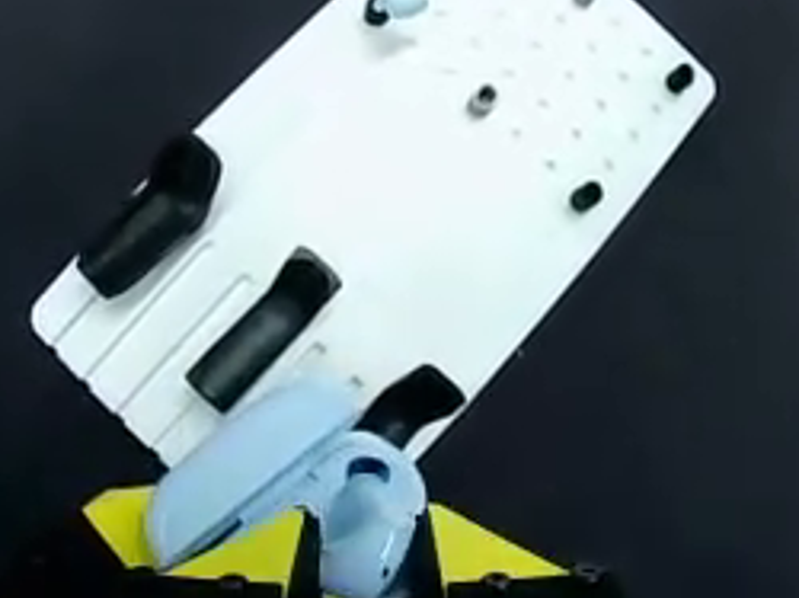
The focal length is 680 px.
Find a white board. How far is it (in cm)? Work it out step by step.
Location: (359, 158)
Edge pixels: (244, 83), (520, 346)
Size in the image = sqrt((520 - 244)**2 + (346 - 83)**2) = 381 px
Real size ~ 15.9 cm
Depth = focal length * real size / size in the image = 680 * 15.9 / 381 = 28.4 cm
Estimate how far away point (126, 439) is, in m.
0.255
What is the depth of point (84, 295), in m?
0.257
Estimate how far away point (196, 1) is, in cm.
28.0
